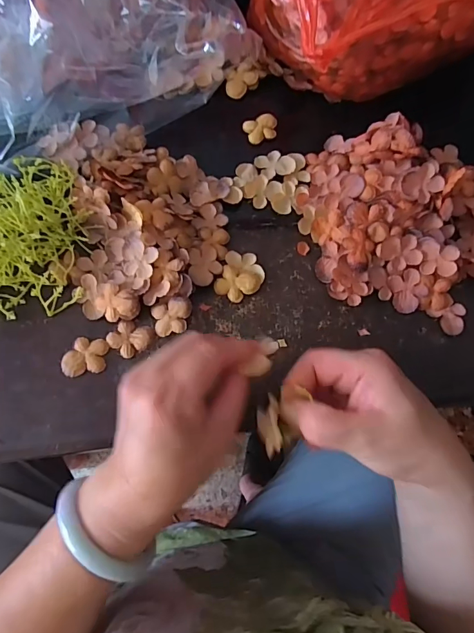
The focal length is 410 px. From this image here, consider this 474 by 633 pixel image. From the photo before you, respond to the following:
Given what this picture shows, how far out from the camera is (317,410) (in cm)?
25.1

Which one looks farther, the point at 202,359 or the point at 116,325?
the point at 116,325

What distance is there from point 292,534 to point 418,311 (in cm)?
30.3

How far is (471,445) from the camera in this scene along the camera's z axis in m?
0.874

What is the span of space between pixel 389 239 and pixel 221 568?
324 millimetres

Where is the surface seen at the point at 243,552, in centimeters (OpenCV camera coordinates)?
(0.6, 22.6, 39.2)

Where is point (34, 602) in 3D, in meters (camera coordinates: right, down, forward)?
(-0.114, 0.161, 0.231)

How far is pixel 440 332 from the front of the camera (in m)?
0.355

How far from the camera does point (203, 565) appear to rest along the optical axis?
35.6 centimetres

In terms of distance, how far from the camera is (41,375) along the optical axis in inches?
12.91

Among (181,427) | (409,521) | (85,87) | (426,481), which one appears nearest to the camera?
(181,427)

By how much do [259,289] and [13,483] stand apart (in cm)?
40.4

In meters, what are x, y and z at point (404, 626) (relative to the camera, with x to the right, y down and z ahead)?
(0.102, 0.188, 0.248)

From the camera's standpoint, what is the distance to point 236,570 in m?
0.360

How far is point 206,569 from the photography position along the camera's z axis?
35.2cm

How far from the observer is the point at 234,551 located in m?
0.392

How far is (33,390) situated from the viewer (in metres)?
0.323

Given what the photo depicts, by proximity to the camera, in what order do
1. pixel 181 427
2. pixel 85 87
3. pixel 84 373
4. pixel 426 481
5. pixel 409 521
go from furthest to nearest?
pixel 85 87 > pixel 84 373 > pixel 409 521 > pixel 426 481 > pixel 181 427

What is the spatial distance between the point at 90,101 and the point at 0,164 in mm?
105

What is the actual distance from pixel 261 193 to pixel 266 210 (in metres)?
0.019

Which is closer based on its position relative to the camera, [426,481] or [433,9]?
[426,481]

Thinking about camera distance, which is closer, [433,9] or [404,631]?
[404,631]

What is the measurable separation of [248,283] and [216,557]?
0.249m
